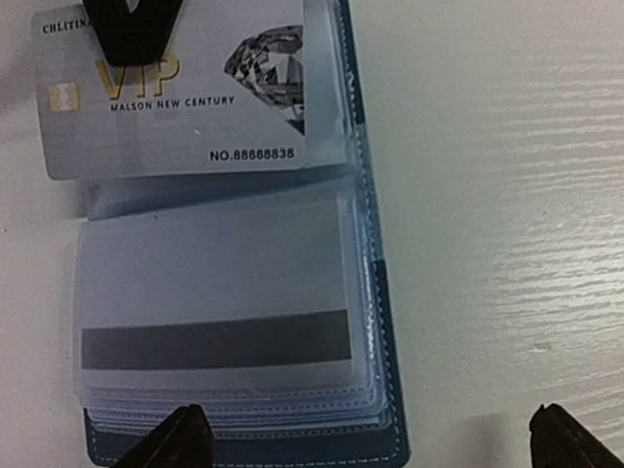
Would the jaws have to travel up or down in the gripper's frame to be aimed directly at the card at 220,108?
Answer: up
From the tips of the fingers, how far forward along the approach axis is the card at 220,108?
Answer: 5.9 cm
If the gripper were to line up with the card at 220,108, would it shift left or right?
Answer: left
